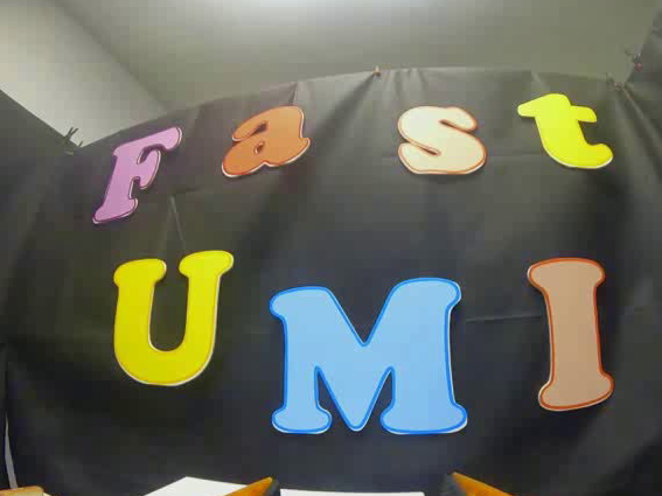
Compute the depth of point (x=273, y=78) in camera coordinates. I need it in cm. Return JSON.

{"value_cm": 210.8}

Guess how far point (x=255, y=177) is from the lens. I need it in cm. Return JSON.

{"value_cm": 82.8}

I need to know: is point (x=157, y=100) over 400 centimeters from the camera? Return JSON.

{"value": false}

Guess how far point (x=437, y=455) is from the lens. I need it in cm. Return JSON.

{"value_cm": 49.2}

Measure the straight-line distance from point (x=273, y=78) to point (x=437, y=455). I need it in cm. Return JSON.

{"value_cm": 231.4}

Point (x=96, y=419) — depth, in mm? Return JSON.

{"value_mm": 645}

